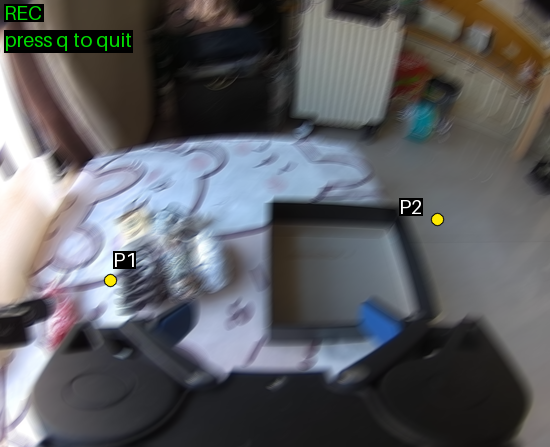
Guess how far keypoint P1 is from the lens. 13 in
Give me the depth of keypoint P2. 27 in
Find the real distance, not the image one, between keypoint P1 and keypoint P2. 33 in
